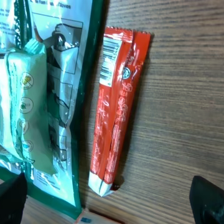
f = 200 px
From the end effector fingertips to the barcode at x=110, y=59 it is 0.085 metres.
